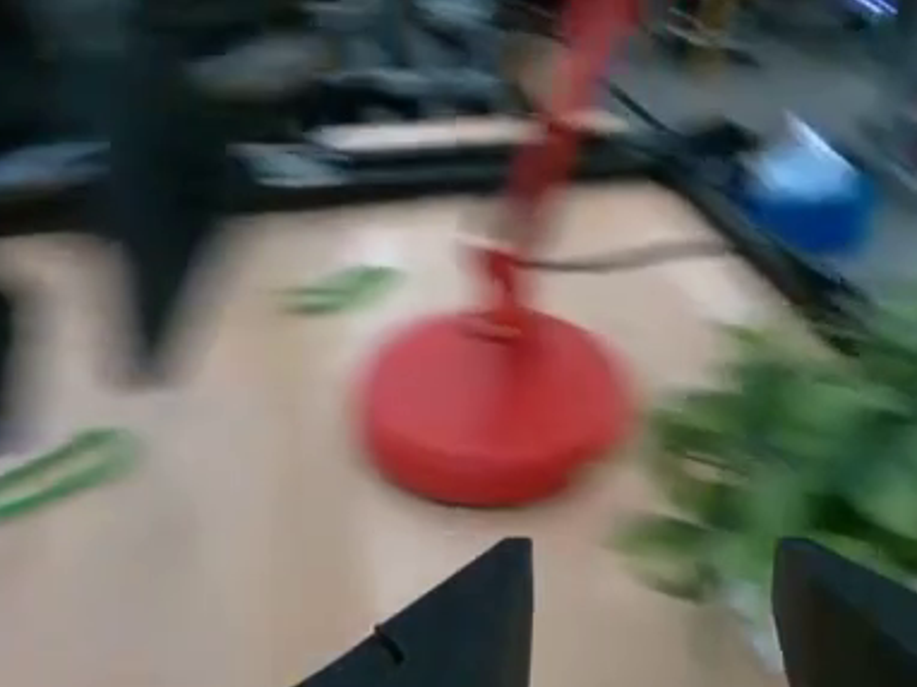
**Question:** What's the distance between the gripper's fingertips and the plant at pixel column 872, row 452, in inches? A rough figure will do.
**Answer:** Approximately 5 inches

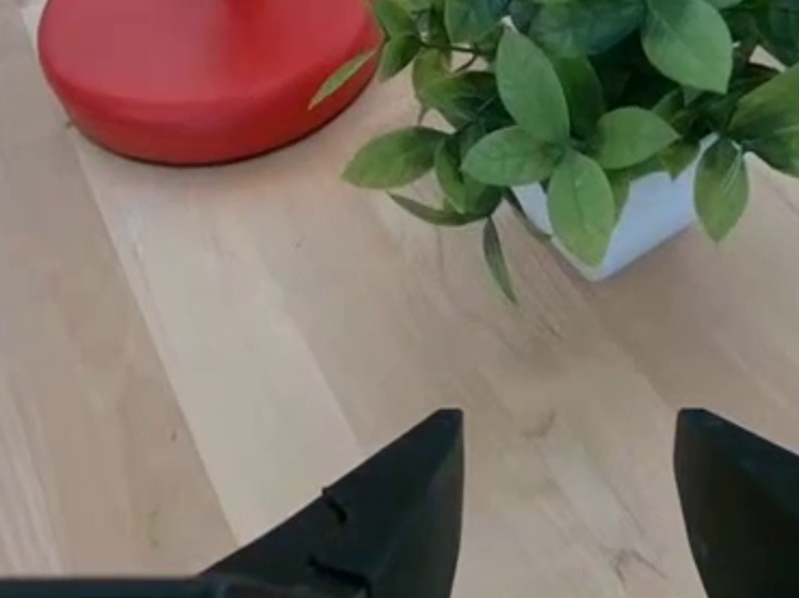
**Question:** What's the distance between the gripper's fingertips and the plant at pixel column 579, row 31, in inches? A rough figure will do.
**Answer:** Approximately 3 inches

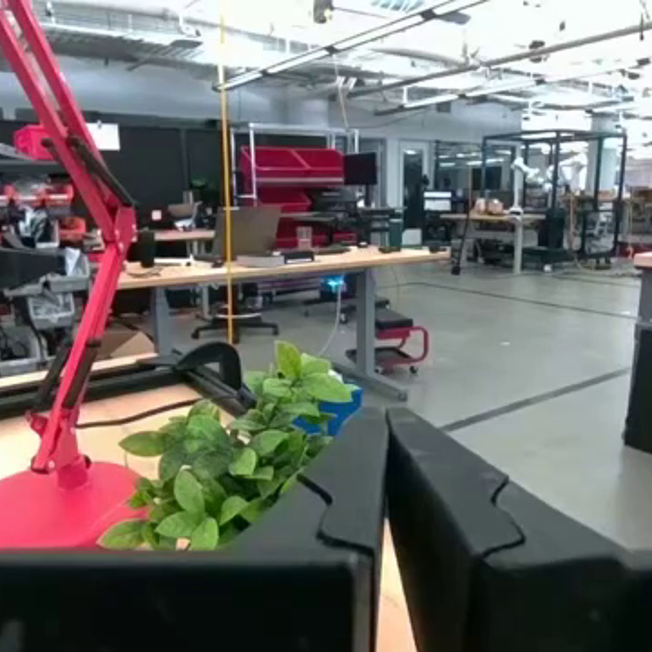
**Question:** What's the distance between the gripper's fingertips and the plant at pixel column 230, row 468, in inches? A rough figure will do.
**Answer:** Approximately 8 inches

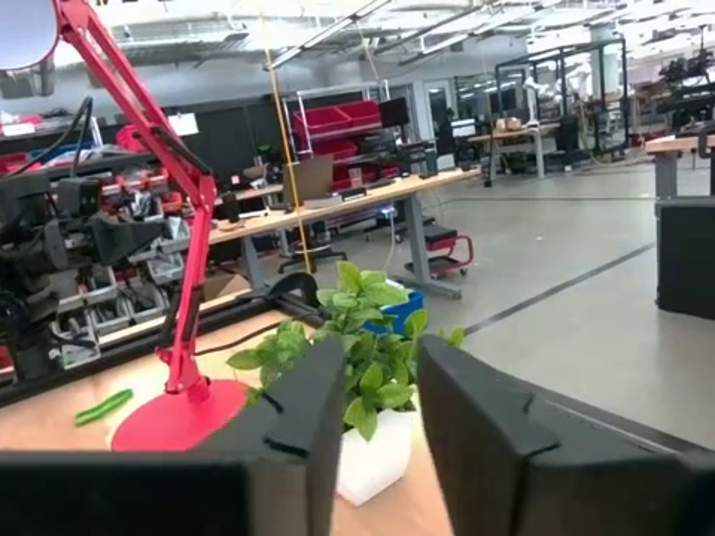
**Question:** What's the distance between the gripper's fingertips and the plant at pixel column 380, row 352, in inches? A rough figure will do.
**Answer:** Approximately 8 inches

